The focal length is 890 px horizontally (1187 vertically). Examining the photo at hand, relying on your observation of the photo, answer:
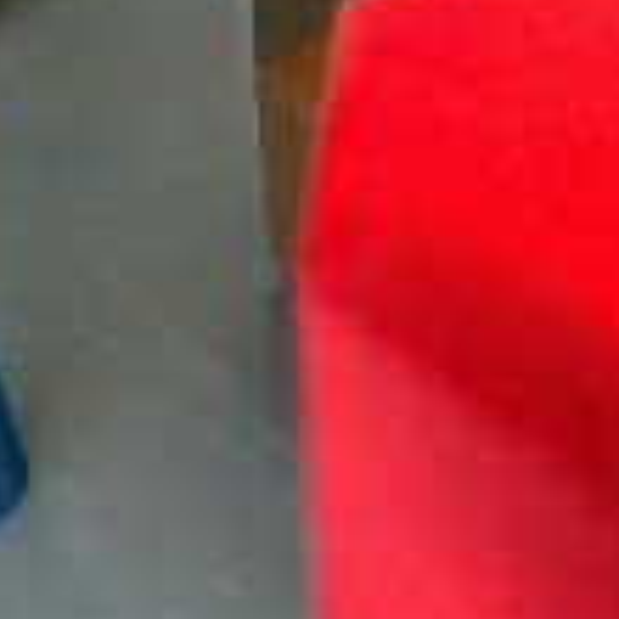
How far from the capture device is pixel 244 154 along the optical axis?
0.634 feet

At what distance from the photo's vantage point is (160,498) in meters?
0.146

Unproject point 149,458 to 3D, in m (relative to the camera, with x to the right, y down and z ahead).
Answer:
(-0.027, 0.019, 0.150)

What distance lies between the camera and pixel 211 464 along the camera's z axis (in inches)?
5.87

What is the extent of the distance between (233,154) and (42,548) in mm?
79

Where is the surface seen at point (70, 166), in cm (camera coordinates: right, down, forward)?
(-5.0, -2.2, 19.4)

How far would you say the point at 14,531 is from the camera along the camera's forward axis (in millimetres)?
144

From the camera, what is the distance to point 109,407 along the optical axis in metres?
0.157

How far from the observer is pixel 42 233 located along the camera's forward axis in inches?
7.17

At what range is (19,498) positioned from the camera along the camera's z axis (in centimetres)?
14.6

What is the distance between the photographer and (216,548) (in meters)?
0.140

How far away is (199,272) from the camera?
0.174 m

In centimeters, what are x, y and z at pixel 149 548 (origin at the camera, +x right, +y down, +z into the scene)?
(-2.5, 2.9, 14.0)
